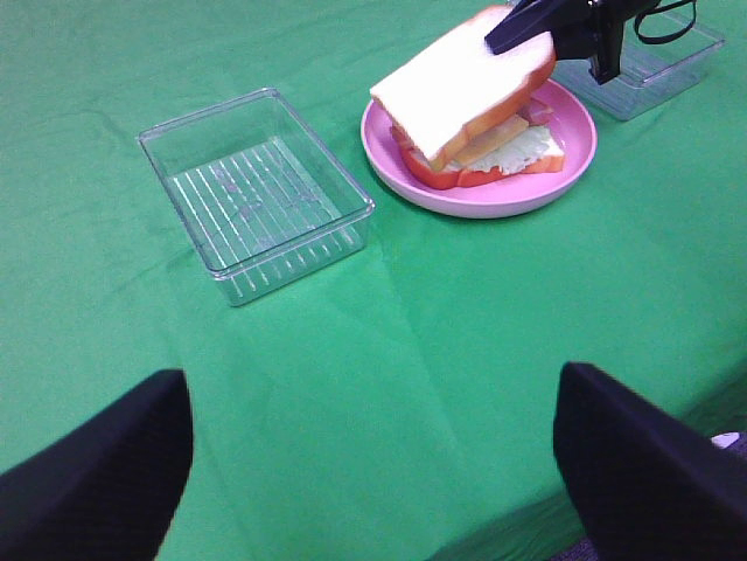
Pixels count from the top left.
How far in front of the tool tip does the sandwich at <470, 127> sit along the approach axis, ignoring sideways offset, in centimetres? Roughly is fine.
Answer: 36cm.
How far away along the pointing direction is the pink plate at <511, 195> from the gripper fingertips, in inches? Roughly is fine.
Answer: 15in.
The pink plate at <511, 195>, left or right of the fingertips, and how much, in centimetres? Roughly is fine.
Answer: 13cm to the right.
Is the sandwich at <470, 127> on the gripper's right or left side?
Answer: Right.
